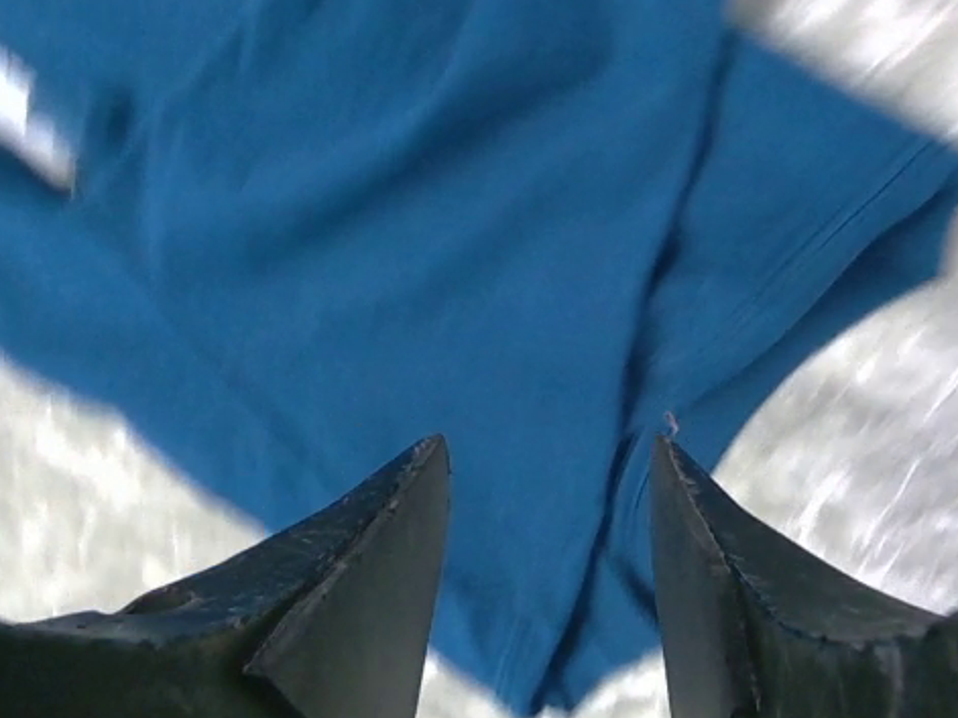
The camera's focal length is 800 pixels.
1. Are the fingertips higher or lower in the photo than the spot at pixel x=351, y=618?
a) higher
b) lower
a)
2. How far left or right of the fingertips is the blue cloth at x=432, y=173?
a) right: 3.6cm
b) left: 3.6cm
b)
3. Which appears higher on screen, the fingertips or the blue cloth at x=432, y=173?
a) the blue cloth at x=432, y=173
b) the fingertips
a)
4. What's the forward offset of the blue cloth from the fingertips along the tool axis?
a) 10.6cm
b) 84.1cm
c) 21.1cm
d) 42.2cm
a)
